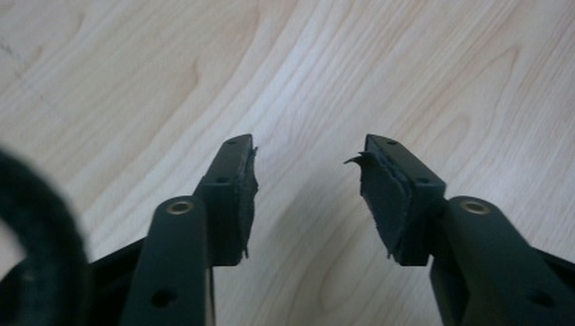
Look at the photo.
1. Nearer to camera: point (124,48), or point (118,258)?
Point (118,258)
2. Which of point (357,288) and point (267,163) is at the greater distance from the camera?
Point (267,163)
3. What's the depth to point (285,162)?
13.9 cm
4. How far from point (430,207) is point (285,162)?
7.5 cm
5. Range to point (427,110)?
14.1 cm
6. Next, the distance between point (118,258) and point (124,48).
15.7 cm
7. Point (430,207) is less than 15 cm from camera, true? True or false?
True
